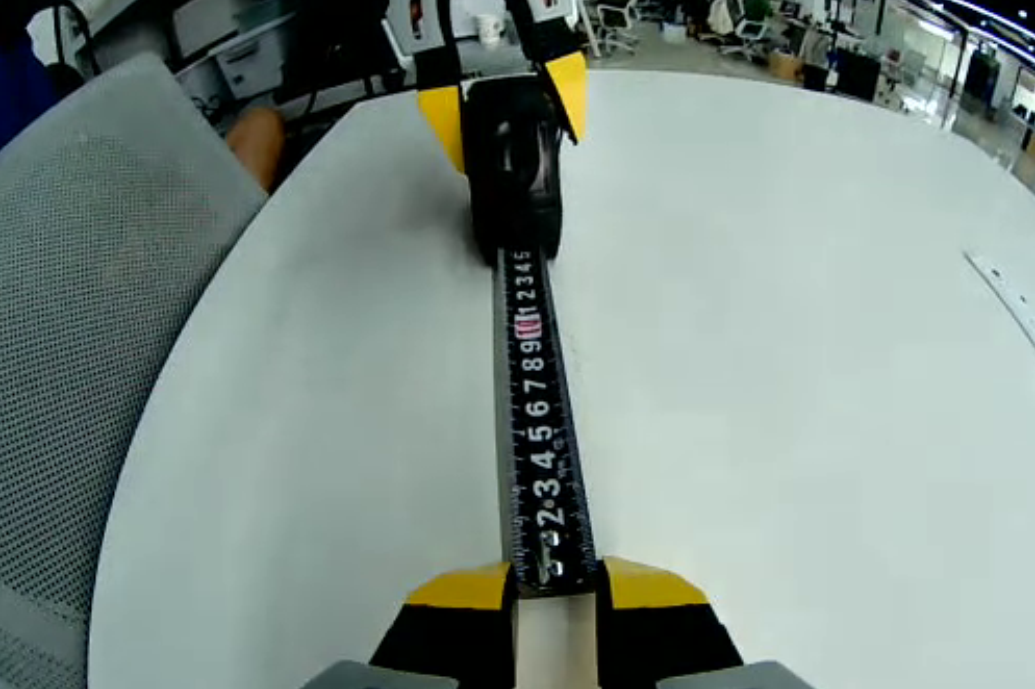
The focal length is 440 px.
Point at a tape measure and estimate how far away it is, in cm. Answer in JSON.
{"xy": [552, 552], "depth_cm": 11.4}
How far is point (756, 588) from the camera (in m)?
0.115
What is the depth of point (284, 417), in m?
0.167
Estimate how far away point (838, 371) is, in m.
0.168
